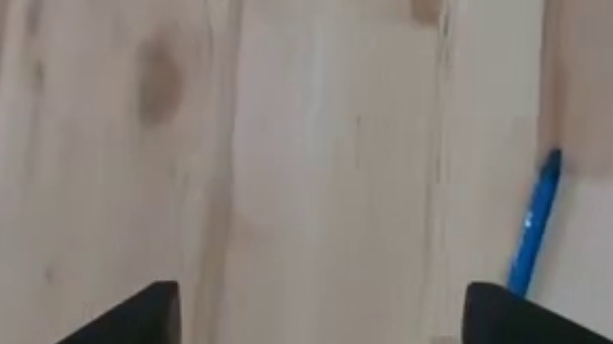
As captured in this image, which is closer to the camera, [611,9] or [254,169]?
[254,169]

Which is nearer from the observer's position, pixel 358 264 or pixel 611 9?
pixel 358 264

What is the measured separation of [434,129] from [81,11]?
15.2 cm

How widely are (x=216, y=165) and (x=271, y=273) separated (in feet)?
0.158

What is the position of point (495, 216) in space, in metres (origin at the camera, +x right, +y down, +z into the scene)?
(0.076, 0.018, 0.279)

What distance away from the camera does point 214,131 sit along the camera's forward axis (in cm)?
27.5

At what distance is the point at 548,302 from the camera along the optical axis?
0.907 ft

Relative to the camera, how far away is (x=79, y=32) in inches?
10.86

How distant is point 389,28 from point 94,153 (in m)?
0.131

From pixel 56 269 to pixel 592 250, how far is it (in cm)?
21.4

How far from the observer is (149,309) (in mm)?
92

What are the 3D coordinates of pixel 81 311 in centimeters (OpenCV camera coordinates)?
(-8.8, 5.4, 26.0)

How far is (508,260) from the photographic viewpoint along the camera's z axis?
277 millimetres

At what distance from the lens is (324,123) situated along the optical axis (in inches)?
10.98

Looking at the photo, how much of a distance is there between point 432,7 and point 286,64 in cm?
6.6

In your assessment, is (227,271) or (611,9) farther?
(611,9)

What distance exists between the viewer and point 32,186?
265 millimetres

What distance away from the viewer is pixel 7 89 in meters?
0.270

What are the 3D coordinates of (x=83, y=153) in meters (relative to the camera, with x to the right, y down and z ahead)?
(-0.089, -0.007, 0.269)

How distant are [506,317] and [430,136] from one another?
0.635 feet

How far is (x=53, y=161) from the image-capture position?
0.268 m
